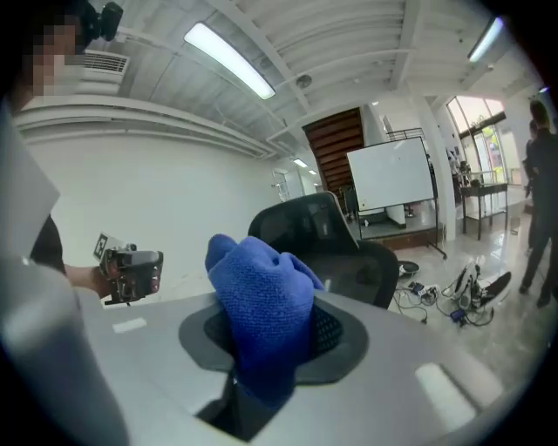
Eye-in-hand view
Does the chair at pixel <323, 239> sit beyond the 70 centimetres mark from the camera?
Answer:
No
Which one is farther, camera-wise: the blue cloth at pixel <262, 306> or the spot at pixel <230, 182>? Use a full sentence.
Answer:
In terms of distance to the camera, between the blue cloth at pixel <262, 306> and the spot at pixel <230, 182> the larger belongs to the spot at pixel <230, 182>.
How much farther away does the spot at pixel <310, 130> sit than the spot at pixel <230, 104>? Use a full sentence.
Answer:
The spot at pixel <310, 130> is more remote from the camera than the spot at pixel <230, 104> by 99 centimetres.
depth from camera for the spot at pixel <222, 199>
Use a full sentence.
Answer:
From where the picture was taken, the spot at pixel <222, 199> is about 216 centimetres away.
Checking: how far is the spot at pixel <398, 192> from my camera right now? Use a full sentence.
Answer:
The distance from the camera to the spot at pixel <398, 192> is 142 centimetres.
